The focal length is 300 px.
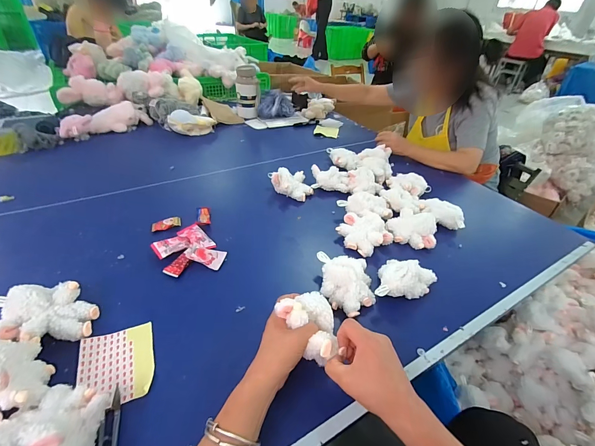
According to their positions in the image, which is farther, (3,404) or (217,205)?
(217,205)

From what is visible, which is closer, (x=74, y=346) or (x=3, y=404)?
(x=3, y=404)

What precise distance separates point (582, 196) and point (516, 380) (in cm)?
112.9

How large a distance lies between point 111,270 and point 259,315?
1.048 ft

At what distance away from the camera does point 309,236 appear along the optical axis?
0.719 metres

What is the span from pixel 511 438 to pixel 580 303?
1.958 feet

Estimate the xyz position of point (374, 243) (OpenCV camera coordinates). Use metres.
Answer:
(0.169, 0.044, 0.648)

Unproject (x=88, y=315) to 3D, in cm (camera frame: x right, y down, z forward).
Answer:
(-34.4, 15.3, 48.9)

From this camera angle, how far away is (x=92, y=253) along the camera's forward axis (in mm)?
621

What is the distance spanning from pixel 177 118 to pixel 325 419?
1.066m

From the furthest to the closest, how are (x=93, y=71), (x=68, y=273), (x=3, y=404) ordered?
(x=93, y=71) → (x=68, y=273) → (x=3, y=404)

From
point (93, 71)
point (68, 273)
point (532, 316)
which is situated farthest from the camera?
point (93, 71)

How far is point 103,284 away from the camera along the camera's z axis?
570 millimetres

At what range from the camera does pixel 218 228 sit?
720 millimetres

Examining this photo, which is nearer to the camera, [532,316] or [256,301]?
[256,301]

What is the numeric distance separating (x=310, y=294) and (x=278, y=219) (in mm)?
333

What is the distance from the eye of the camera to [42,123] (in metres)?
1.022

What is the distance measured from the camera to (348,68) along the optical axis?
2.316m

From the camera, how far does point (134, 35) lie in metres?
1.374

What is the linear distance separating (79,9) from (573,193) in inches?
112.76

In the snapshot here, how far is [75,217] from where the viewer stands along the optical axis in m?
0.709

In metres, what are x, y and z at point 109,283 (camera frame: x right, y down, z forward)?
(-0.362, 0.117, 0.572)

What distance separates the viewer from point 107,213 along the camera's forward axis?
0.730 meters
